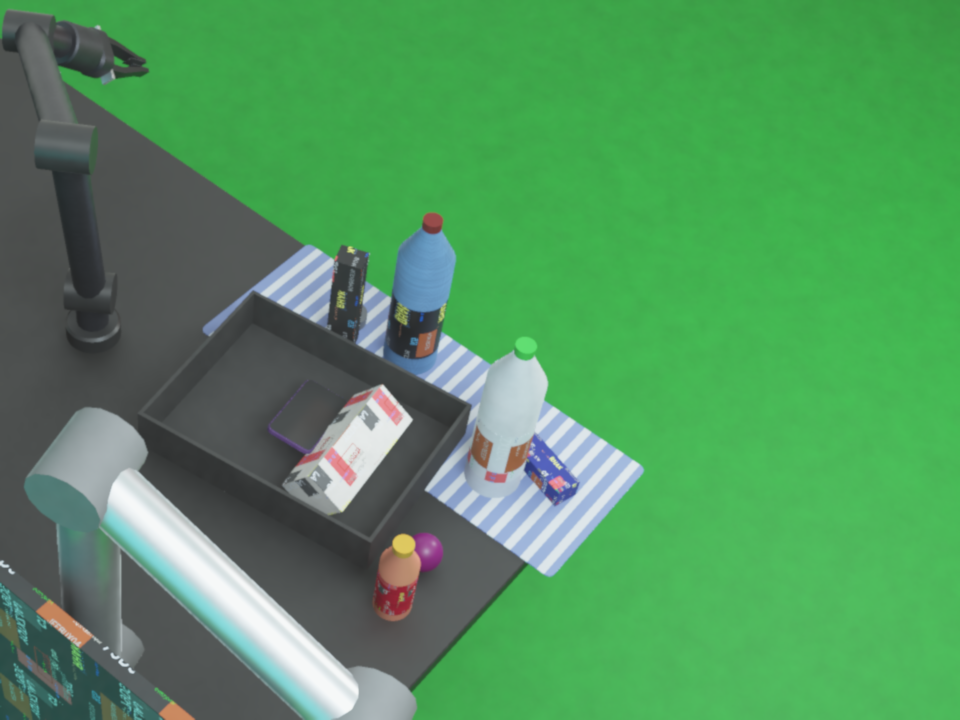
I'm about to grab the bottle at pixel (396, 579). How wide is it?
0.05m
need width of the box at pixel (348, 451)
0.09m
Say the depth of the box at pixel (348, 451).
2.24m
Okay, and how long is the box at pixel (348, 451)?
0.21m
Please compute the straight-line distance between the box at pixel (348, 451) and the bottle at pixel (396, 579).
0.23m
